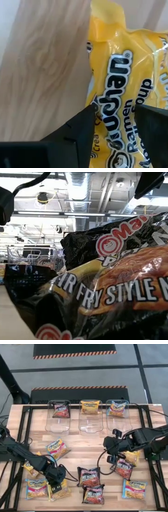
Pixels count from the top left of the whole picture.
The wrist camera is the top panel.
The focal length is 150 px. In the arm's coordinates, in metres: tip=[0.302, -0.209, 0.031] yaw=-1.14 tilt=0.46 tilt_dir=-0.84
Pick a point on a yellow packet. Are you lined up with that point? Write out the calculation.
Yellow packet: pixel (137, 88)
Going straight down, the gripper lands at: (114, 111)
Offset right in the picture ≈ 0.009 m
Offset up in the picture ≈ 0.019 m
Picture right, in the arm's axes = (cos(yaw), sin(yaw)) = (cos(-1.14), sin(-1.14)) = (0.418, -0.909)
Picture up, in the arm's axes = (-sin(yaw), cos(yaw)) = (0.909, 0.418)
Move = offset right * picture right + offset up * picture up = 0.009 * (0.418, -0.909) + 0.019 * (0.909, 0.418) = (0.021, 0.000) m
Target = tip + move = (0.302, -0.209) + (0.021, 0.000) = (0.323, -0.209) m
Distance to move = sqrt(0.021^2 + 0.000^2) = 0.021 m
Lined up (within 0.02 m)? 0.021 >= 0.02, so no
